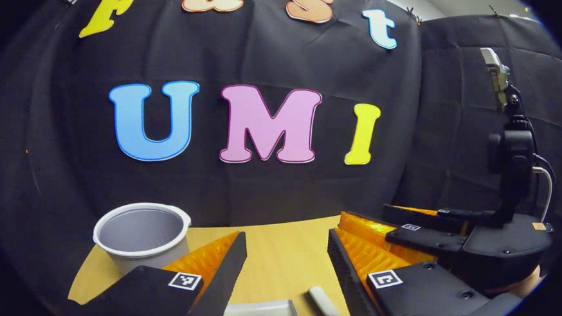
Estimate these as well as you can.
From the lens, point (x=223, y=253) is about 0.11 metres away.
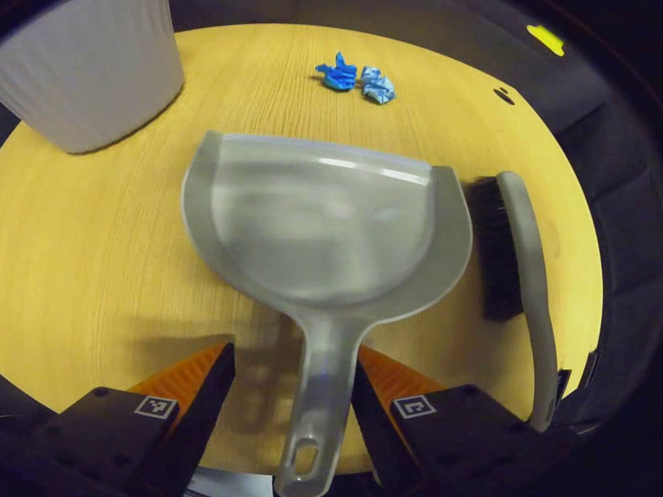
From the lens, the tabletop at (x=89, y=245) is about 0.14 metres away.
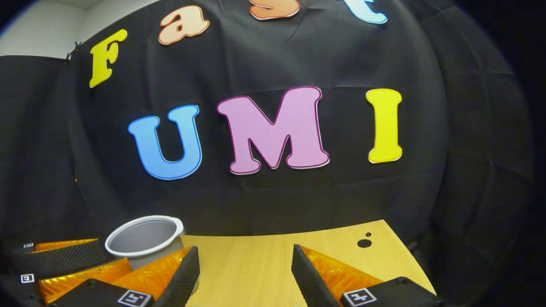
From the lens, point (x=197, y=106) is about 0.59 metres away.
